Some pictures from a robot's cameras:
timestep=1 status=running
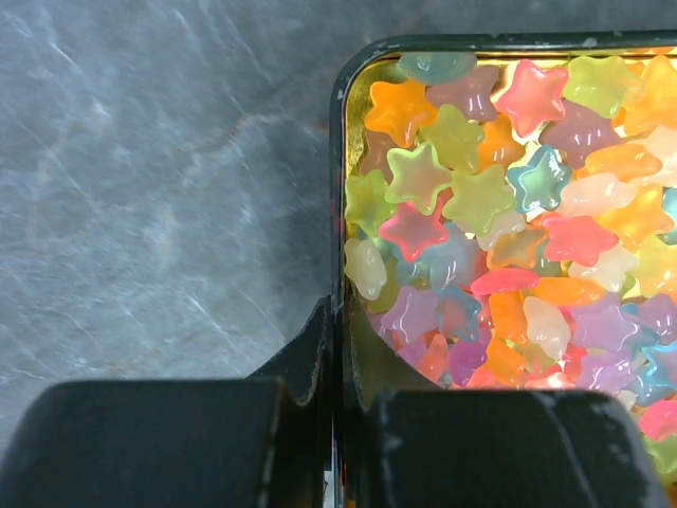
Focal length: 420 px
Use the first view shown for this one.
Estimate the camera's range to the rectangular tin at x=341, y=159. 131 millimeters
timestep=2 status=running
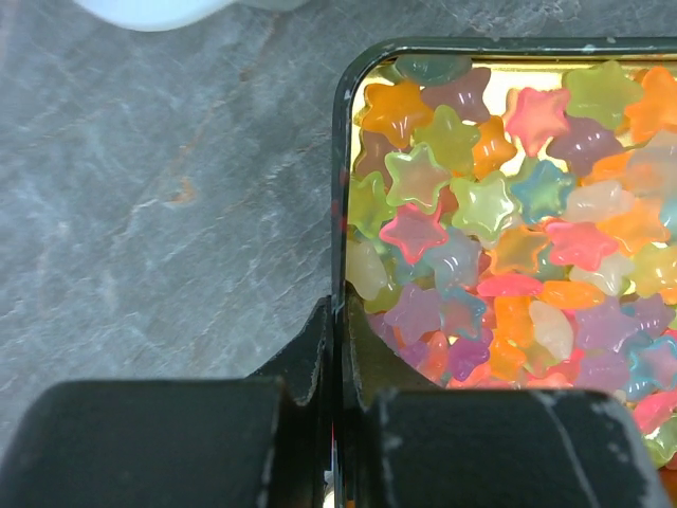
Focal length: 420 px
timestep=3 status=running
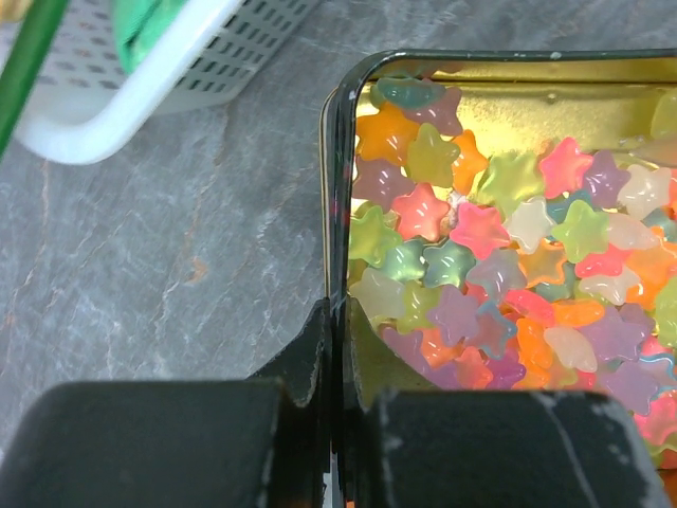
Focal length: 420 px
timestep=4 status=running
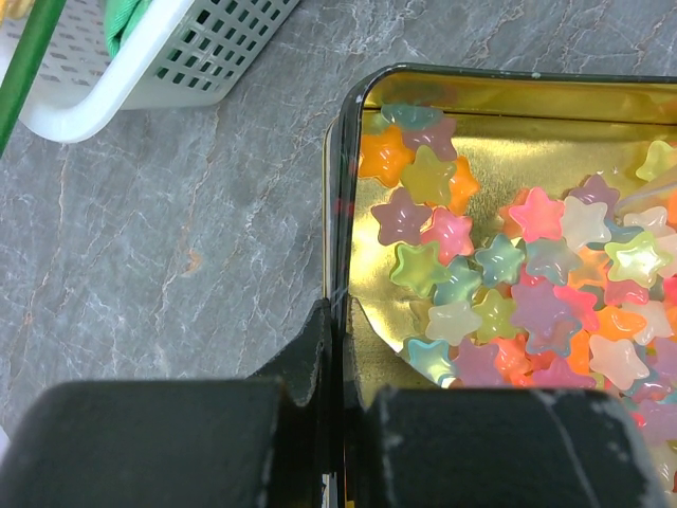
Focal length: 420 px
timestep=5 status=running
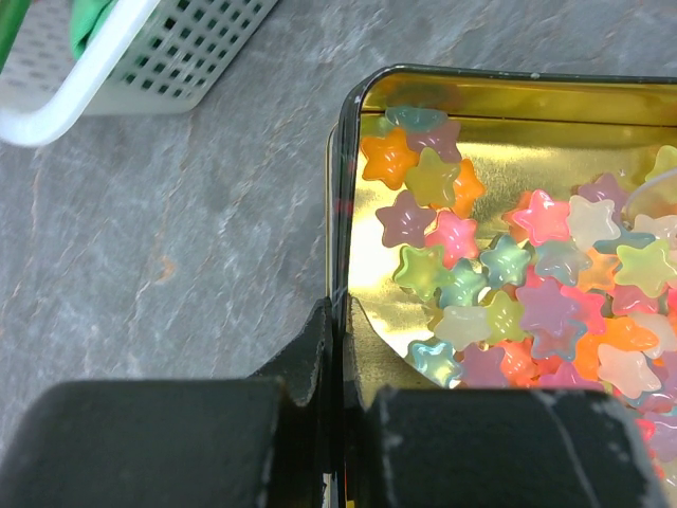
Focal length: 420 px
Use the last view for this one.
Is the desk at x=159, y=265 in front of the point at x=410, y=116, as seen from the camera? no
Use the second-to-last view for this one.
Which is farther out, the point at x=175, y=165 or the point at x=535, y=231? the point at x=175, y=165
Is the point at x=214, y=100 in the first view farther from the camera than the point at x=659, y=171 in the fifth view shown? no
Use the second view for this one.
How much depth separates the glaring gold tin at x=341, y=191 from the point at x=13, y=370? 134 millimeters
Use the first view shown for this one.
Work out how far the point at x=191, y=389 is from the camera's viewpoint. 35 millimeters
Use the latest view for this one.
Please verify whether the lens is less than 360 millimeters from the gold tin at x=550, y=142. yes
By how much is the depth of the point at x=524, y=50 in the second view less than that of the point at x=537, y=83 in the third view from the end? 37 millimeters
